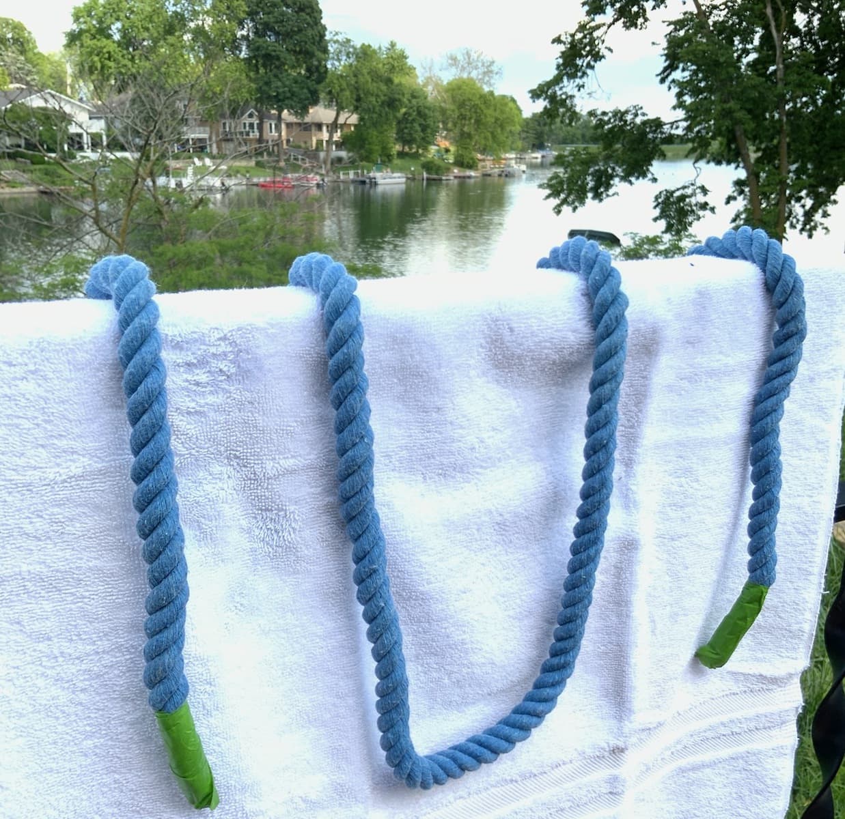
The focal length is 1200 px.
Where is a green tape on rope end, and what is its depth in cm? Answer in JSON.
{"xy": [188, 757], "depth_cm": 92.7}
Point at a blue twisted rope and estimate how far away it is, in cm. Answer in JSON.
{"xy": [156, 513], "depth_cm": 91.3}
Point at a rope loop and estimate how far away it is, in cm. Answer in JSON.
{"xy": [374, 538], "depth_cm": 93.9}
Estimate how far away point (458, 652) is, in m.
0.97
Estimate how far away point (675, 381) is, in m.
0.98
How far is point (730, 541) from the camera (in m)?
1.01
